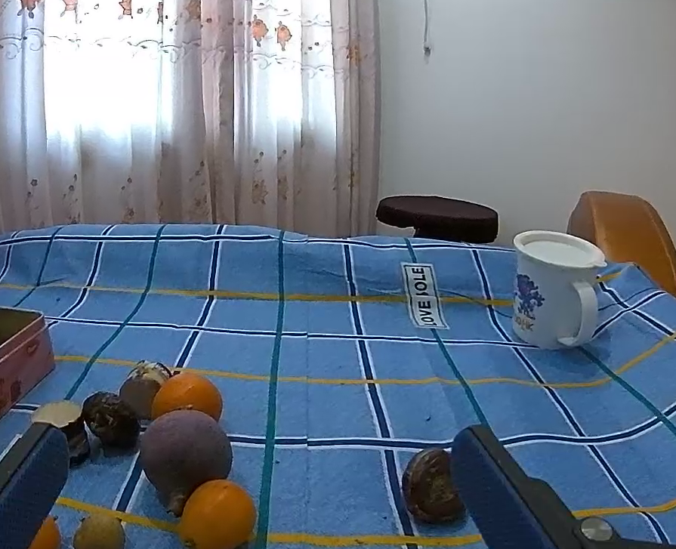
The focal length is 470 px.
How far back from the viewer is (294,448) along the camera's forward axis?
27.5cm

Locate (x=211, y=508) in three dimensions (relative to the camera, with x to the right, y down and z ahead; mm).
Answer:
(-54, 107, 186)

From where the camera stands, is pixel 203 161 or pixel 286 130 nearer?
pixel 203 161

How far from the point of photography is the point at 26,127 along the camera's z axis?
986mm

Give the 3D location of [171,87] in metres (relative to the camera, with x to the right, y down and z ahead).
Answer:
(-0.546, -0.648, 1.414)

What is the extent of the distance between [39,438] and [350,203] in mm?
2466

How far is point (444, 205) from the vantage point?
233.9 cm

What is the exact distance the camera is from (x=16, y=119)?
961 millimetres

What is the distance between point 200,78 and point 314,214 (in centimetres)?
100.1

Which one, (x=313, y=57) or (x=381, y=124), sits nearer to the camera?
(x=313, y=57)

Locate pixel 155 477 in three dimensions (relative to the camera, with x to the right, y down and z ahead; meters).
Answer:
(-0.089, 0.103, 0.204)

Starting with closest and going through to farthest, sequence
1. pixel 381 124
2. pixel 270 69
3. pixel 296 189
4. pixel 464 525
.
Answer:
pixel 464 525
pixel 270 69
pixel 296 189
pixel 381 124

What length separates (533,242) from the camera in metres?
0.45

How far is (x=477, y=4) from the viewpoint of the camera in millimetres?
2208

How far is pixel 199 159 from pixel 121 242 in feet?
3.48

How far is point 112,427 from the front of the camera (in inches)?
9.48

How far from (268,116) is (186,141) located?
48.9 centimetres

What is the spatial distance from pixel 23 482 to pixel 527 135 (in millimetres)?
2611

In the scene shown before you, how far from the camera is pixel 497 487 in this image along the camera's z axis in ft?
0.28

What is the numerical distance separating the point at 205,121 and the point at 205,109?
0.04 m

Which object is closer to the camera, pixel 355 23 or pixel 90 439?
pixel 90 439

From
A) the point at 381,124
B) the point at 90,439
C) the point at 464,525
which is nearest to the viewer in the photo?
the point at 464,525

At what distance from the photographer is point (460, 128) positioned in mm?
2470
